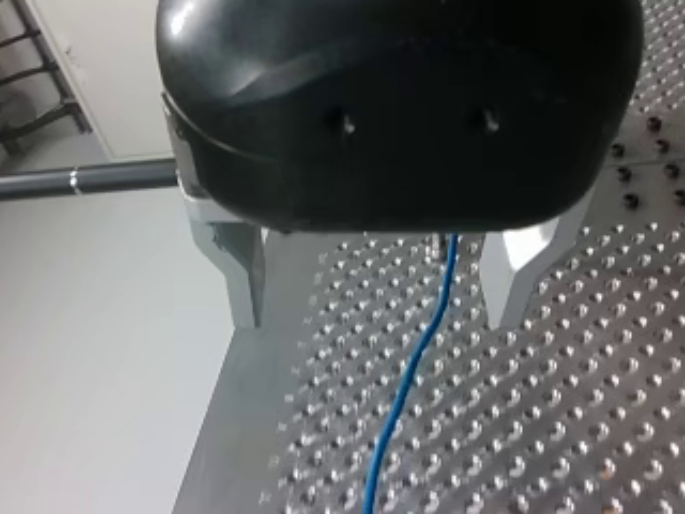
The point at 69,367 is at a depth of 1.4 meters.
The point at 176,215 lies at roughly 1.8 meters from the camera.
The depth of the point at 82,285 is 1.7 meters.
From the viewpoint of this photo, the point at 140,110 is 1.9 meters away.
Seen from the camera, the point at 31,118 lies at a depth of 2.2 meters.
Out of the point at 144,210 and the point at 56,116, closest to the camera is the point at 144,210.
